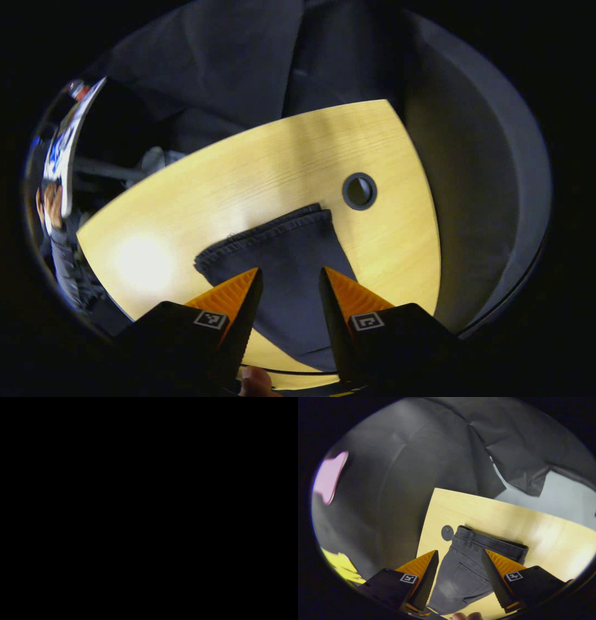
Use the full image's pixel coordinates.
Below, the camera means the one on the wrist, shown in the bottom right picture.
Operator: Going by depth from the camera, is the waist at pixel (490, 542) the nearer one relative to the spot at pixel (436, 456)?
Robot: yes
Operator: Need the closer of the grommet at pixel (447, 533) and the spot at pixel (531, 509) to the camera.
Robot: the grommet at pixel (447, 533)
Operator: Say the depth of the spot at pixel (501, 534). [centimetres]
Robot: 18.9 centimetres
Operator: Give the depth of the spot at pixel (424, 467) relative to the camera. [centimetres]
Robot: 32.0 centimetres
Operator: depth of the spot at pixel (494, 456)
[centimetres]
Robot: 55.0 centimetres
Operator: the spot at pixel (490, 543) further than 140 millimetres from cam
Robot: yes
